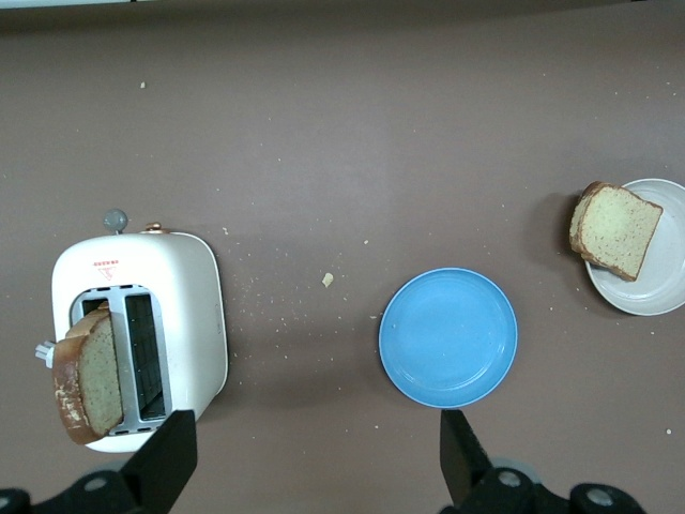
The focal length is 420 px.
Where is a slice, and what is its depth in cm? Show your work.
Location: (614, 224)
Opposite edges: (598, 264), (627, 188)
Size in the image = sqrt((627 - 598)^2 + (264 - 188)^2) = 81 px
Real size: about 11.0 cm
Depth = focal length * real size / size in the image = 420 * 11.0 / 81 = 57.0 cm
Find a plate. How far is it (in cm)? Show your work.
Location: (447, 336)
Opposite edges: (398, 387), (498, 287)
Size in the image = sqrt((498 - 398)^2 + (387 - 287)^2) = 141 px
Real size: about 19.7 cm
Depth = focal length * real size / size in the image = 420 * 19.7 / 141 = 58.7 cm
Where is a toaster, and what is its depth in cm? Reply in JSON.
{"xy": [155, 275], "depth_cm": 40.9}
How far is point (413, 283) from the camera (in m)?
0.578
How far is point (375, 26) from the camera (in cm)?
57.2
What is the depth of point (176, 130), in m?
0.559
